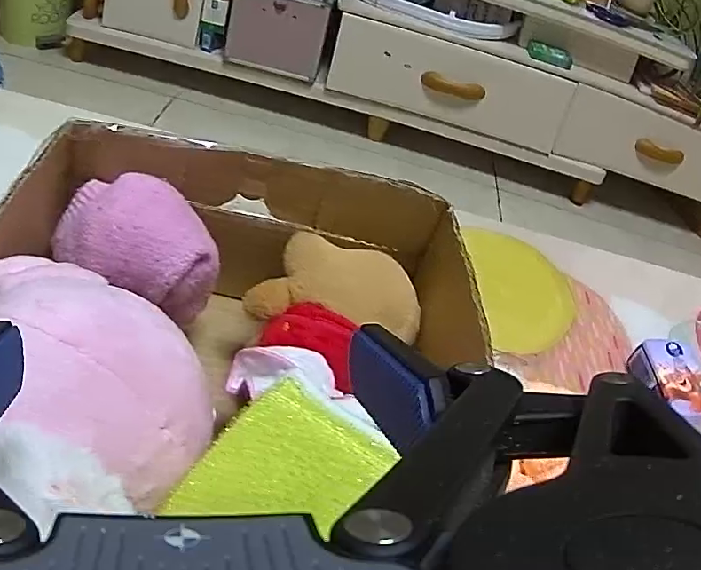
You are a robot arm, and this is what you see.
the spot at pixel (616,235) distance from viewpoint (meters): 1.36
lens-to-spot at pixel (332,86) distance (meters): 1.40
estimated depth of the spot at pixel (469,423) (meters): 0.09
viewer distance to the spot at pixel (651,425) (meters): 0.09
the spot at pixel (700,257) camera range (meters): 1.37
